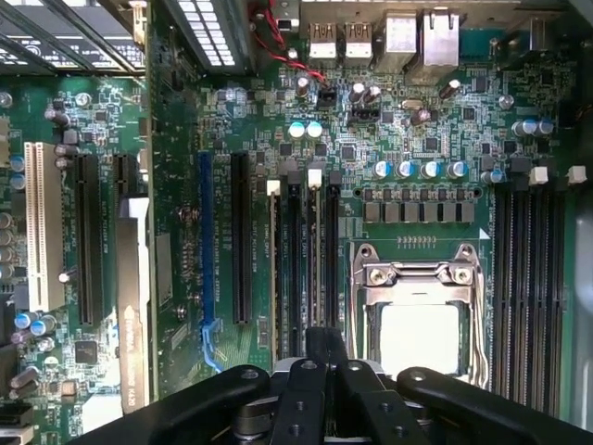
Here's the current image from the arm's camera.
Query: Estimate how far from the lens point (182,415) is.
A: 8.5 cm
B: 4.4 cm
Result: A
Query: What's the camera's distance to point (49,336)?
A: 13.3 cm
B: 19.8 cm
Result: B
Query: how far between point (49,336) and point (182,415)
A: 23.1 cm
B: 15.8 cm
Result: B
